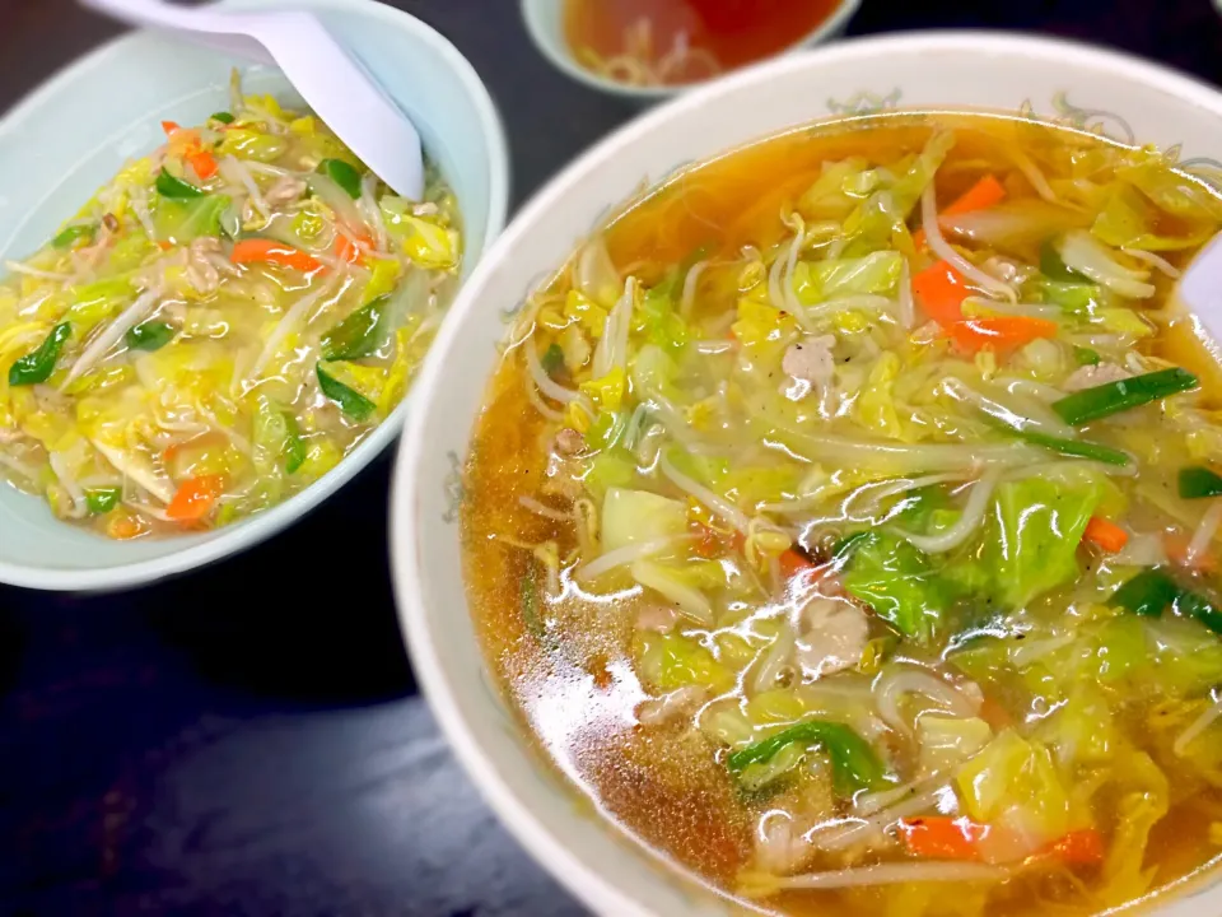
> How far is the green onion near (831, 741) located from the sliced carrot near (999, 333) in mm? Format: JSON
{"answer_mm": 110}
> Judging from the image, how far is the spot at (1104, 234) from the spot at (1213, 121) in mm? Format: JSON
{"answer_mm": 37}
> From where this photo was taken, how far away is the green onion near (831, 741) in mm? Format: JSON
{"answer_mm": 278}
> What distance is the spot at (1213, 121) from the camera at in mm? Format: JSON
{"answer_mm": 293}
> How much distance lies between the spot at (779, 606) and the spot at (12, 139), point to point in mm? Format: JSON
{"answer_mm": 285}
